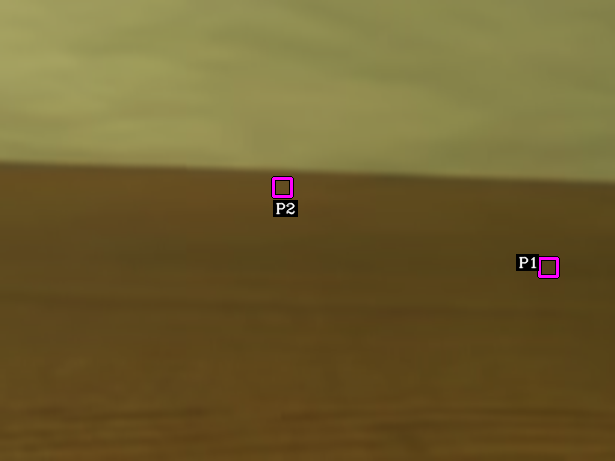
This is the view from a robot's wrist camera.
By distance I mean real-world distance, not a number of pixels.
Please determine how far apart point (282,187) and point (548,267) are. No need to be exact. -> about 0.17m
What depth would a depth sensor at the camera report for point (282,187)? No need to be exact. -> about 0.64m
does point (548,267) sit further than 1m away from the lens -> no
